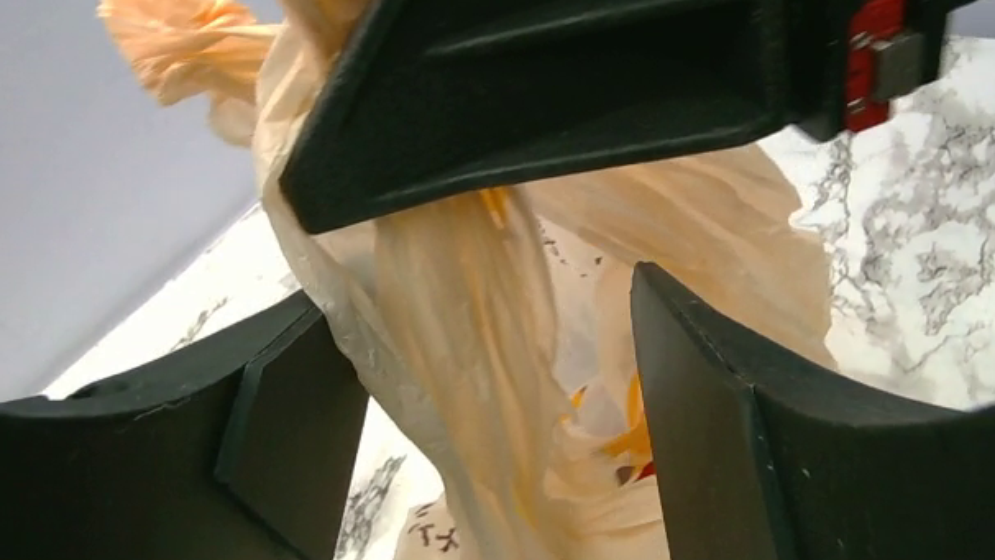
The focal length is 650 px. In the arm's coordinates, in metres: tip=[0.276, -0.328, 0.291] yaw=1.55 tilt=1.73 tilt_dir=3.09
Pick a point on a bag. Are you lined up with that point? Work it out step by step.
Bag: at (457, 271)
Where the gripper would land if lowered straight down: (502, 279)
Offset right in the image ≈ -0.002 m
Offset up in the image ≈ -0.019 m
Image right, in the arm's axes = (cos(yaw), sin(yaw)) = (cos(1.55), sin(1.55)) = (0.021, 1.000)
Image up, in the arm's axes = (-sin(yaw), cos(yaw)) = (-1.000, 0.021)
Move = offset right · image right + offset up · image up = -0.002 · (0.021, 1.000) + (-0.019) · (-1.000, 0.021) = (0.019, -0.002) m
New position = tip + move = (0.276, -0.328) + (0.019, -0.002) = (0.295, -0.330) m
Distance to move = √(0.019² + (-0.002)²) = 0.019 m
Lined up (within 0.02 m)? 0.019 < 0.02, so yes
